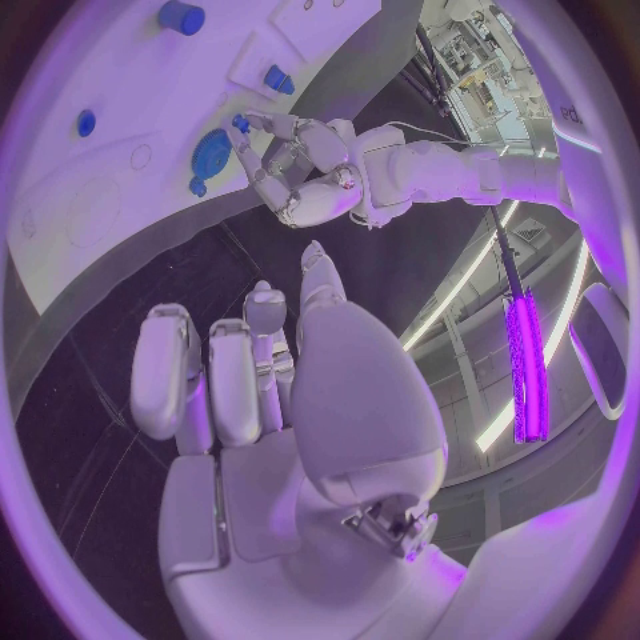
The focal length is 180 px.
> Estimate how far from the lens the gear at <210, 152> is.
It's 0.165 metres away.
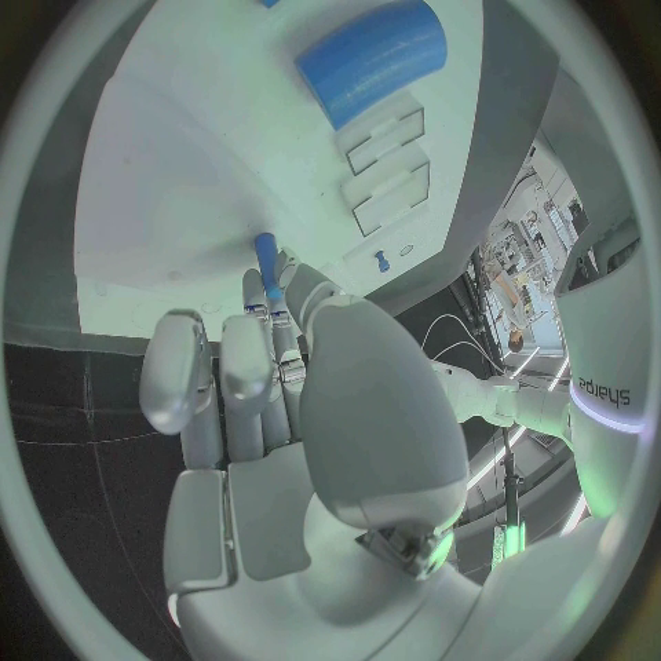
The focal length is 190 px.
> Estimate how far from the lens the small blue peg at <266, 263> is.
It's 0.125 metres away.
